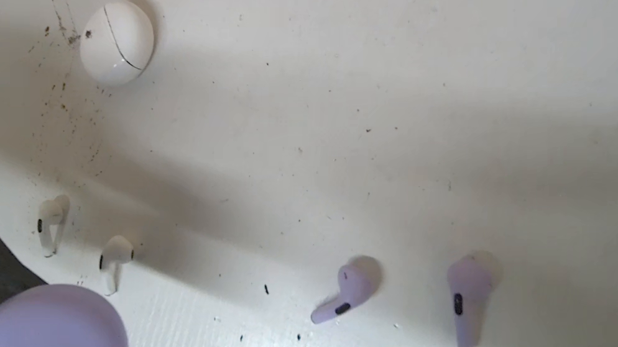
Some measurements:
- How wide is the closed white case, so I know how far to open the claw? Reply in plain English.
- The closed white case has a width of 4.7 cm.
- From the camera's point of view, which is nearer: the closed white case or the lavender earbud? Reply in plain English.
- The closed white case and the lavender earbud differ in depth, and the closer of them is the lavender earbud.
